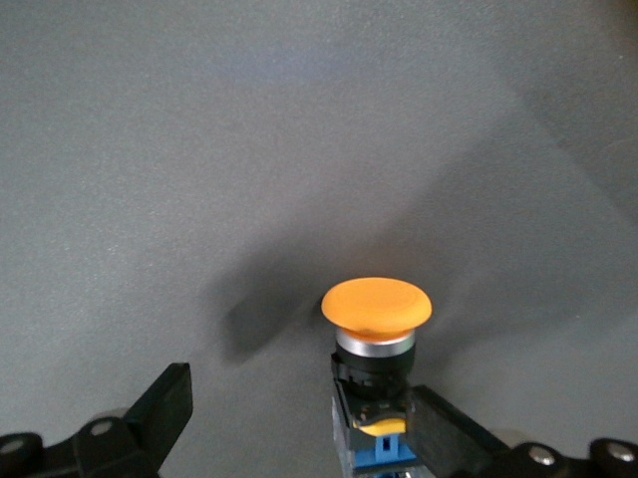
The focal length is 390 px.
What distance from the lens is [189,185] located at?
140 millimetres

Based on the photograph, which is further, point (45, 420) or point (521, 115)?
point (45, 420)

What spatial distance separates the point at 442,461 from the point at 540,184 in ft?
0.350

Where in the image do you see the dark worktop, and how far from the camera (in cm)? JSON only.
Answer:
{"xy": [199, 149], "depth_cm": 13.7}

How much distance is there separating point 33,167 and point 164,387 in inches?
3.61

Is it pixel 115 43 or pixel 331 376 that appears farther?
pixel 331 376

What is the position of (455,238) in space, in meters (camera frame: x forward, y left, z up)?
(0.148, -0.051, 0.001)

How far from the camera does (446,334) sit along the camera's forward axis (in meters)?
0.159

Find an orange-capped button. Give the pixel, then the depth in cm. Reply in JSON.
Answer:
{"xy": [377, 334], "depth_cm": 12.5}

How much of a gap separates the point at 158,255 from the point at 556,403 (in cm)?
18.1

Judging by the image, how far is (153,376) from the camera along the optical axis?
6.31 inches

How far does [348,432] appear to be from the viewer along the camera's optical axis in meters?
0.127

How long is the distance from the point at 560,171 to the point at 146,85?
0.499 ft

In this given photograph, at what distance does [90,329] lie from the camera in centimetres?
15.4

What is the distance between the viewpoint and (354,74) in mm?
132

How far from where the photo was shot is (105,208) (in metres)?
0.142

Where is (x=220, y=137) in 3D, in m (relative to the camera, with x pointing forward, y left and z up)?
(0.136, 0.036, 0.036)

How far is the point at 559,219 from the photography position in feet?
0.484
